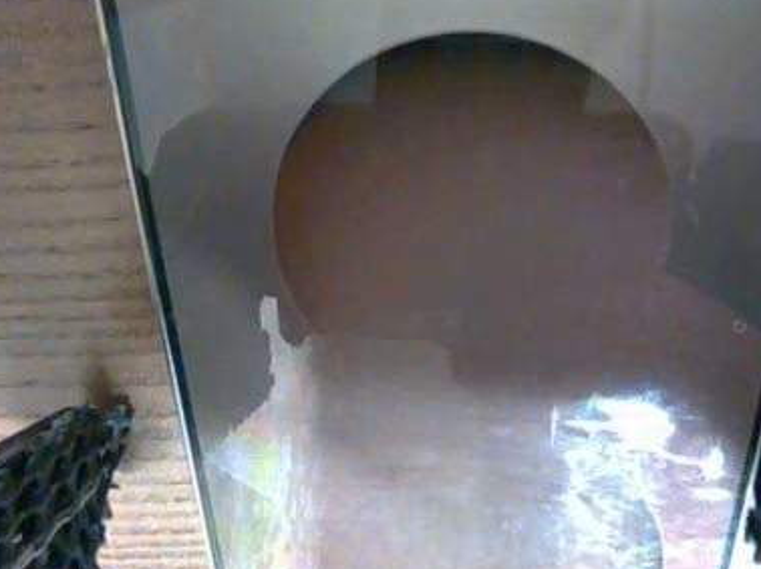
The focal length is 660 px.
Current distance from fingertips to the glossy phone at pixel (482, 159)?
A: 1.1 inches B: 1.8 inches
B
